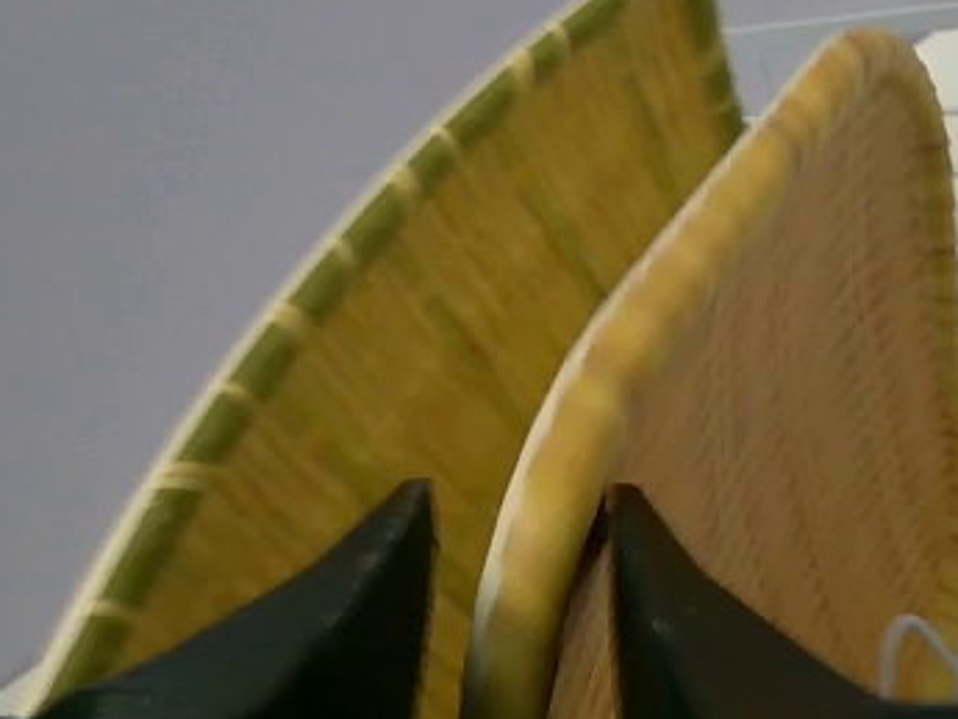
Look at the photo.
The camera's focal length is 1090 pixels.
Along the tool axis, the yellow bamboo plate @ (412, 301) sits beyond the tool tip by 2 in.
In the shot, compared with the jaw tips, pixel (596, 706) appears lower.
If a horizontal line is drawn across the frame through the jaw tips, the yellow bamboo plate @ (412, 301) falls above it.
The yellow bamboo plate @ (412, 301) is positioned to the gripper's left.
